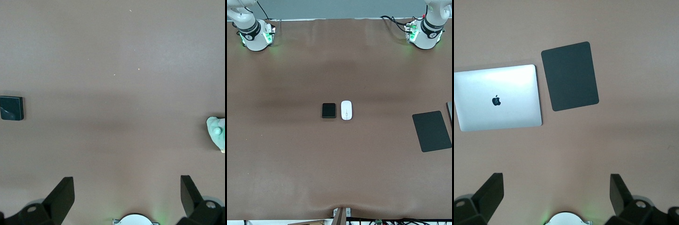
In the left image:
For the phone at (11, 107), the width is 8 centimetres.
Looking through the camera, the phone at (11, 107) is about 62 centimetres away.
